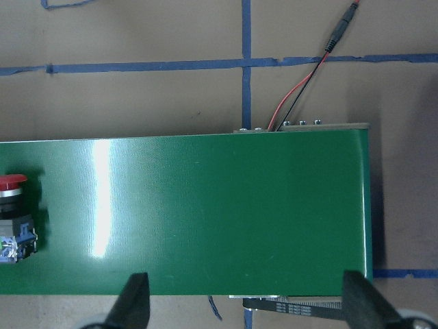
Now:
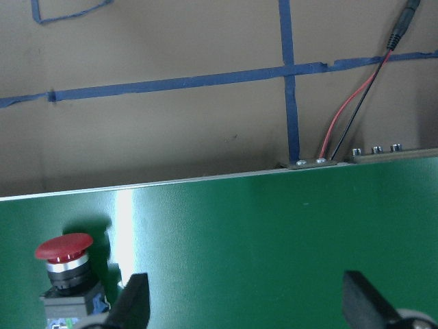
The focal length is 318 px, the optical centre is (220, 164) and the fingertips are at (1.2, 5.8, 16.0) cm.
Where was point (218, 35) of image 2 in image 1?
[191, 30]
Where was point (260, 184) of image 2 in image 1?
[205, 143]
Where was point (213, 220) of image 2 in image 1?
[165, 170]
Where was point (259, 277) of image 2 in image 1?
[199, 221]
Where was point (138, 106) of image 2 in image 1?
[121, 82]
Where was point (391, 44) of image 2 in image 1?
[328, 47]
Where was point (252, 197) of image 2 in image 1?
[199, 153]
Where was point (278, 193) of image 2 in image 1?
[220, 151]
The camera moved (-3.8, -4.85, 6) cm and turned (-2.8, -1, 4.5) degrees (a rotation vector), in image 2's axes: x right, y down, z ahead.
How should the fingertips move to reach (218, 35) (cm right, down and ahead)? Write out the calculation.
Same point in image 1: (191, 30)
Lens distortion: small
Without the rotation = (191, 30) rotated by (2.8, 1, -4.5) degrees = (185, 14)
Parallax in x = 185 - 218 = -33 px
Pixels from centre = 185 - 220 = -35 px
Depth = (focal length · move right - pixels from centre · move ahead) / parallax = (318 · (-3.8) - (-35) · 6) / (-33) = (-1208.4 - (-210)) / (-33) = -998.4 / (-33) = 30.3 cm
Right of the camera = (x - centre x) · depth / focal length = (218 - 220) · 30.3 / 318 = -0.2 cm
Down from the camera = (y - centre y) · depth / focal length = (35 - 164) · 30.3 / 318 = -12.3 cm
From the fingertips = (right, down, depth) - fingertips = (-0.2, -12.3, 30.3) - (1.2, 5.8, 16.0) = (-1.4, -18.1, 14.3) cm
Between the fingers? no
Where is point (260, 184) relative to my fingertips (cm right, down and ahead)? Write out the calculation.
Same point in image 1: (205, 143)
Lens distortion: small
Without the rotation = (205, 143) rotated by (2.8, 1, -4.5) degrees = (208, 128)
Parallax in y = 128 - 184 = -56 px
Pixels from centre = 128 - 164 = -36 px
Depth = (focal length · move down - pixels from centre · move ahead) / parallax = (318 · (-4.85) - (-36) · 6) / (-56) = (-1542.3 - (-216)) / (-56) = -1326.3 / (-56) = 23.7 cm
Right of the camera = (x - centre x) · depth / focal length = (260 - 220) · 23.7 / 318 = 3.0 cm
Down from the camera = (y - centre y) · depth / focal length = (184 - 164) · 23.7 / 318 = 1.5 cm
From the fingertips = (right, down, depth) - fingertips = (3.0, 1.5, 23.7) - (1.2, 5.8, 16.0) = (1.8, -4.3, 7.7) cm
Between the fingers? no
